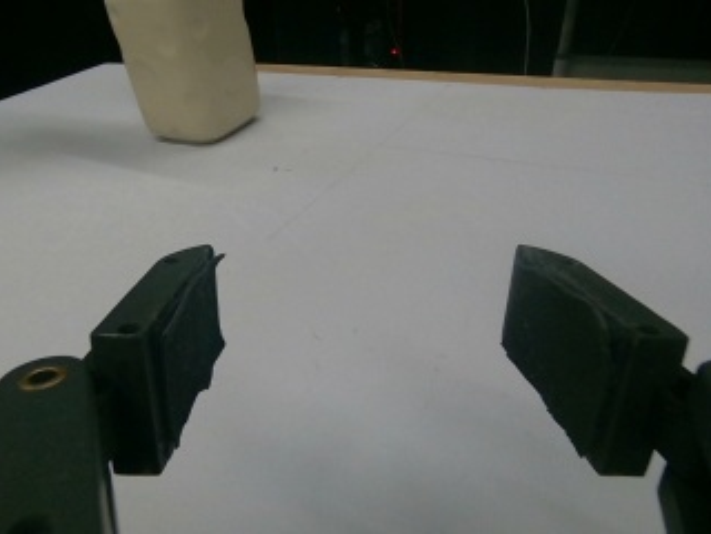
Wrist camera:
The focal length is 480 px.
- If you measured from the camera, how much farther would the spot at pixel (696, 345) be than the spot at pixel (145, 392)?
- 115mm
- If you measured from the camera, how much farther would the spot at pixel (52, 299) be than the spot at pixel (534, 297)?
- 135mm
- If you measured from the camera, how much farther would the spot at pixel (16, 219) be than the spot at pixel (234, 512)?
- 159mm
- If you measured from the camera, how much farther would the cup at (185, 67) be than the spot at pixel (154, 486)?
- 184mm
